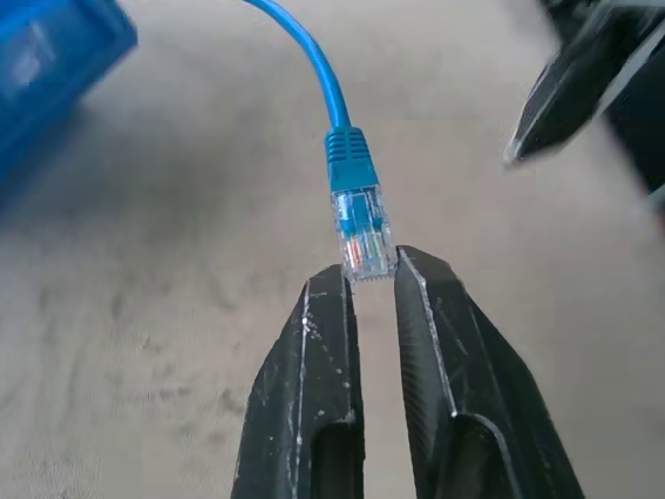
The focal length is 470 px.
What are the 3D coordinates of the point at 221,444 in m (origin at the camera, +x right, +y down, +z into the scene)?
(-0.033, 0.057, 0.134)

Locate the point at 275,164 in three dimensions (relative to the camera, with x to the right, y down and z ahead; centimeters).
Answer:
(-2.9, -4.3, 23.3)

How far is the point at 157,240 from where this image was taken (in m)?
0.18

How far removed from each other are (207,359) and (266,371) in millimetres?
88

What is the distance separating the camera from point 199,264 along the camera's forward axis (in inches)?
6.98

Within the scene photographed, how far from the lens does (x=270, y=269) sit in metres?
0.18

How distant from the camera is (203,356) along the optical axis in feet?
0.49

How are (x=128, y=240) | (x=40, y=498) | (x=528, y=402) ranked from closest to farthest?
(x=528, y=402) < (x=40, y=498) < (x=128, y=240)

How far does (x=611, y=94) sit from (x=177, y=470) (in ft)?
0.59

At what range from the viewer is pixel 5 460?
0.396 feet

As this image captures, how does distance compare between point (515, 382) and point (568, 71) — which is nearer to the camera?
point (515, 382)

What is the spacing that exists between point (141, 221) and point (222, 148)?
0.214 ft

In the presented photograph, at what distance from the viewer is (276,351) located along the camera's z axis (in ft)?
0.24

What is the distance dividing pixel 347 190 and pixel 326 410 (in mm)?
59

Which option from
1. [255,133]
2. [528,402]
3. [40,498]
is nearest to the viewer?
[528,402]

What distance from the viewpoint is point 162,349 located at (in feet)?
0.49

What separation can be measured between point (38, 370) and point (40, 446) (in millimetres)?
23

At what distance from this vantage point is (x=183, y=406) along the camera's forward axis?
0.14m

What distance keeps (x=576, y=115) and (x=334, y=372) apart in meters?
0.13

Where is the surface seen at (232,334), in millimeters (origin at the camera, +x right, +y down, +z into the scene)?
(-34, 29, 159)

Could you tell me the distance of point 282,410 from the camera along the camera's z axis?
0.203 feet

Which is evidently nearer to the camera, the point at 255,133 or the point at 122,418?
the point at 122,418

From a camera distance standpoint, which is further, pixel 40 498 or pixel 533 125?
pixel 533 125
